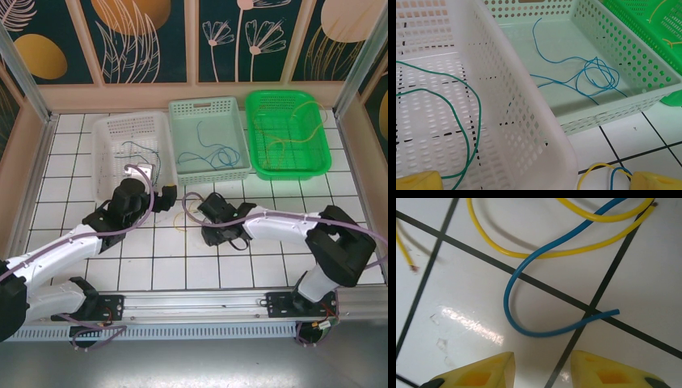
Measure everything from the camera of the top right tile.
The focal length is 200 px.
### how far the pale mint basket at 633,74 from gripper fingers
Answer in inches. Just the number.
14.0

